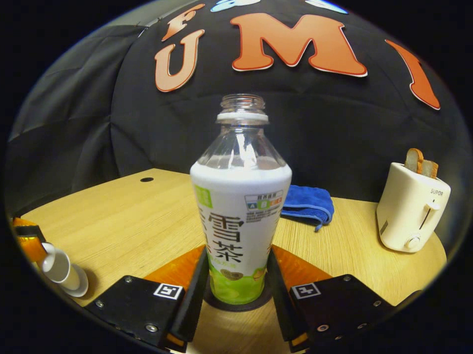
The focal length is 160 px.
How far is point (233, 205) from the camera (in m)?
0.073
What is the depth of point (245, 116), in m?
0.077
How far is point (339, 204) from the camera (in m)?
0.333
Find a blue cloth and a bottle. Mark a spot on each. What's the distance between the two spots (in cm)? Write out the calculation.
Blue cloth: at (308, 204), depth ≈ 26.3 cm
Bottle: at (240, 171), depth ≈ 7.1 cm
Difference in the image plane ≈ 13.8 cm
Depth difference = 26.3 − 7.1 = 19.2 cm
Straight-line distance = √(difference in the image plane² + depth difference²) = √(13.8² + 19.2²) = 23.6 cm
